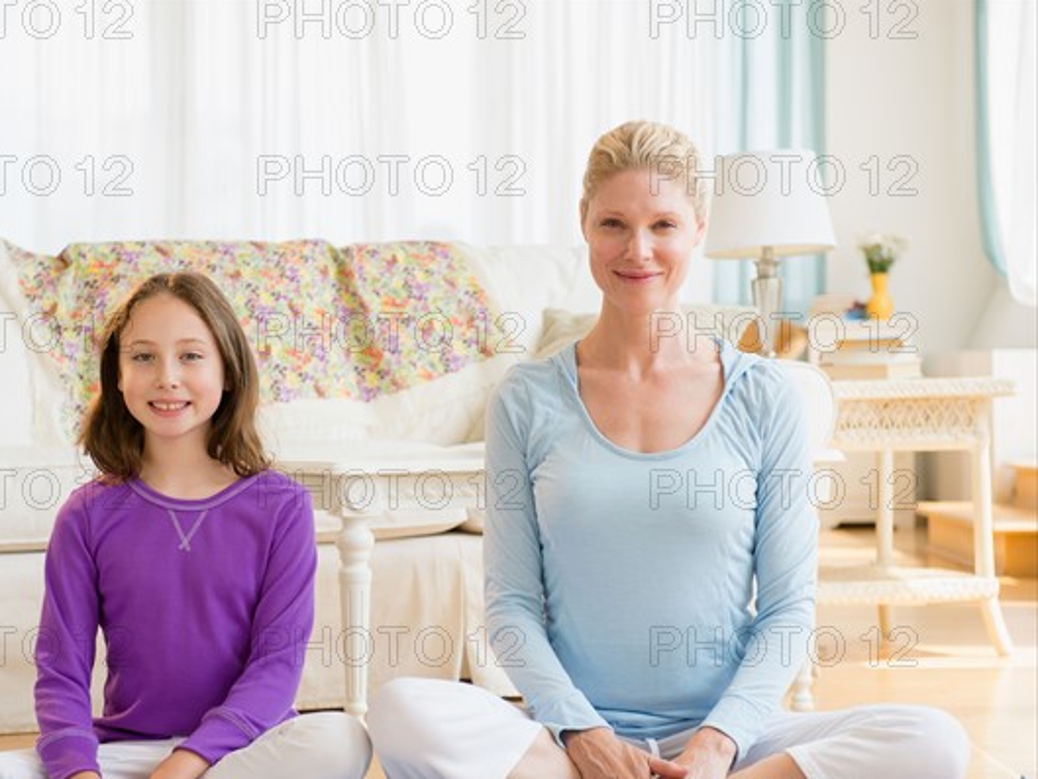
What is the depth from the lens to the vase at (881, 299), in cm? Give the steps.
Edges: (879, 272), (879, 321)
Physical size parallel to the image plane ≈ 16.7 cm
Size in pixels = 321 − 272 = 49 px
Focal length ≈ 1660 px
Depth = focal length × physical size / size in pixels = 1660 × 16.7 / 49 = 565.8 cm
